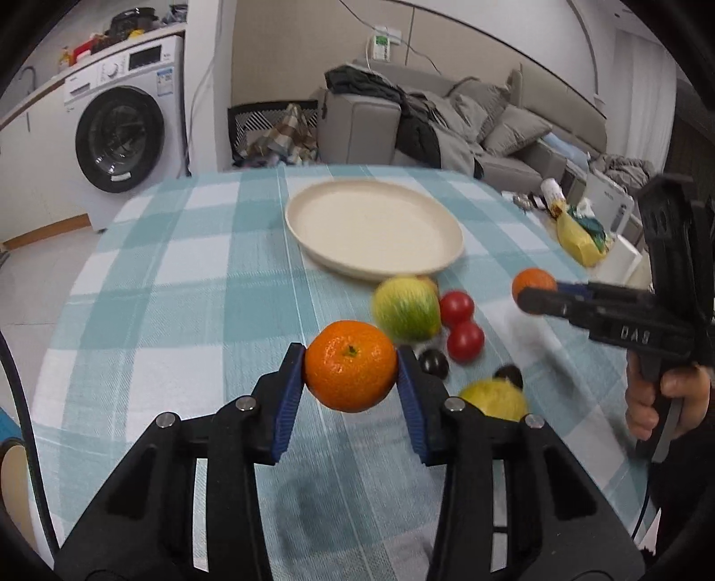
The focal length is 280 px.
**Please identify which of the green-yellow citrus at (405, 309) and the yellow fruit at (494, 398) is nearest the camera.**
In the comparison between the green-yellow citrus at (405, 309) and the yellow fruit at (494, 398), the closer to the camera is the yellow fruit.

**Depth estimate for pixel (322, 133), please.**
Pixel (322, 133) sits 147.0 centimetres from the camera.

**What's the straight distance from the green-yellow citrus at (405, 309) over to the yellow fruit at (494, 398)?**
The green-yellow citrus at (405, 309) and the yellow fruit at (494, 398) are 9.8 centimetres apart.

**camera to pixel (282, 187) distance pls**
Looking through the camera, pixel (282, 187) is about 46.0 centimetres away.

**How far away from the viewer does pixel (346, 134) sit?**
Pixel (346, 134) appears at a camera distance of 110.3 centimetres.

